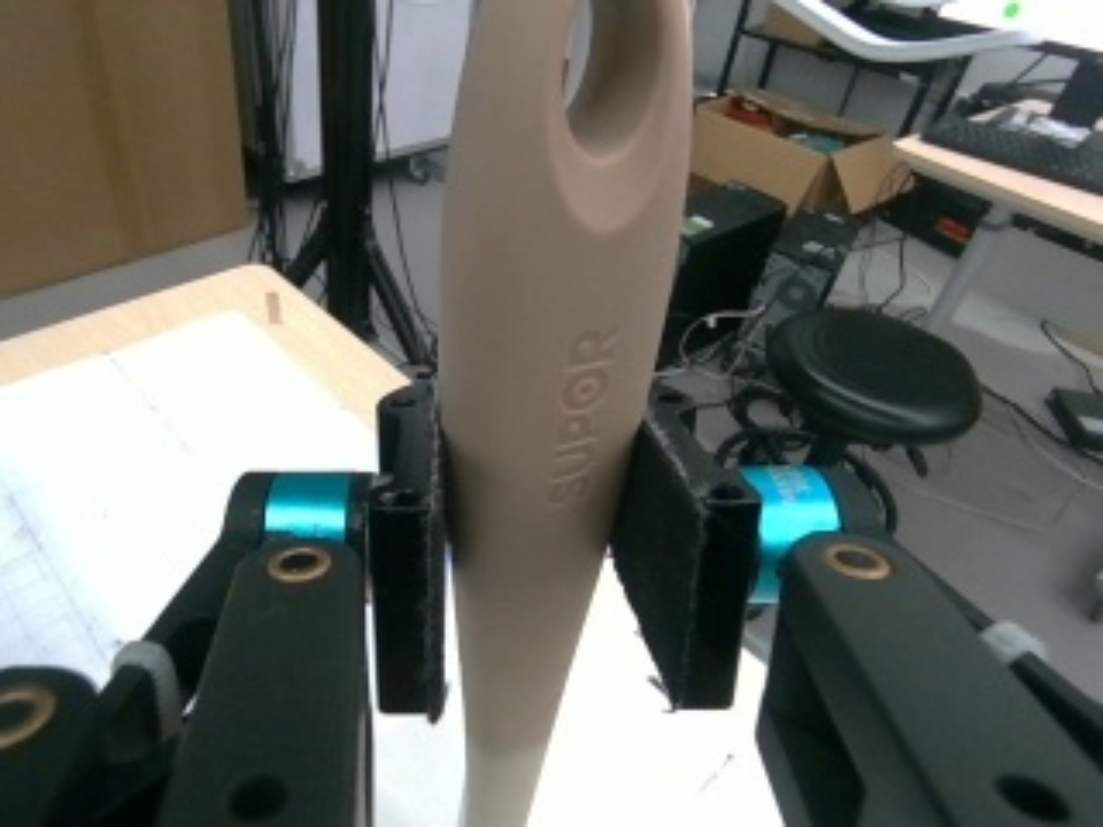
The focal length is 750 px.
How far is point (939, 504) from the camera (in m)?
1.50
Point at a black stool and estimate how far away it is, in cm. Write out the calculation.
Location: (877, 370)
Edges: (780, 388), (969, 367)
Size in the image = sqrt((969 - 780)^2 + (388 - 367)^2) = 190 px
Actual size: about 28.6 cm
Depth = focal length * actual size / size in the image = 750 * 28.6 / 190 = 112.9 cm
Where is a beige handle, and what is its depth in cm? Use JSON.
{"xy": [556, 346], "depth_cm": 7.9}
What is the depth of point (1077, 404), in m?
1.73
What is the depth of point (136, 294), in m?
1.89
